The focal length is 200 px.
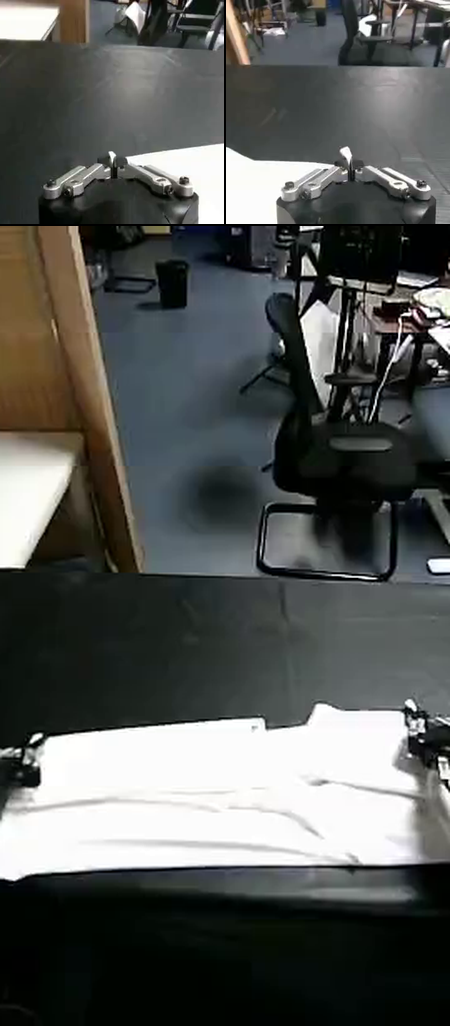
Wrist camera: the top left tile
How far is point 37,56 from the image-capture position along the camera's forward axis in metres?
0.449

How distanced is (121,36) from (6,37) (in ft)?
9.722

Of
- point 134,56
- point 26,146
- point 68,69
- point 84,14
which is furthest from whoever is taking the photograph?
point 84,14

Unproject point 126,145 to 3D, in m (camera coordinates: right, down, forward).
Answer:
(0.019, 0.042, 0.257)

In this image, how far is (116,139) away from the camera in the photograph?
262 mm

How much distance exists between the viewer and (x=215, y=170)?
232 mm

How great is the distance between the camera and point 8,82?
0.351 meters

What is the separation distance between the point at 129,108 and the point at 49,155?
5.65 inches

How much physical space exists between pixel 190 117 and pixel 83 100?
0.169m

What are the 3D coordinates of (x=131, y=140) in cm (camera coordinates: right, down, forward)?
(2.5, 3.8, 26.4)

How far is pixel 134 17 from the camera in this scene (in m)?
3.102

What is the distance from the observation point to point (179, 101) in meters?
0.347

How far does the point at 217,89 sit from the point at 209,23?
3638 millimetres

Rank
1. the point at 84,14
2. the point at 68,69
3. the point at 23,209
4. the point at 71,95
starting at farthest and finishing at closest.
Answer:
1. the point at 84,14
2. the point at 68,69
3. the point at 71,95
4. the point at 23,209

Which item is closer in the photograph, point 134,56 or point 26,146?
point 26,146

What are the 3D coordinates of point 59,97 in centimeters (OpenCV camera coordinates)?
(-8.7, -2.4, 32.8)

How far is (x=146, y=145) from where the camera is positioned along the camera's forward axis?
259 millimetres

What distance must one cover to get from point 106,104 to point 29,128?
4.78 inches

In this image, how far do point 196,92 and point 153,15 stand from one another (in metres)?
1.454

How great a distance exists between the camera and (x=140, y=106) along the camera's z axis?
1.069 ft

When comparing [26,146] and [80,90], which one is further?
[80,90]

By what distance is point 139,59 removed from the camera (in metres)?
0.476

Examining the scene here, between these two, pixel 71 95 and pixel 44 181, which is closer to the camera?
pixel 44 181
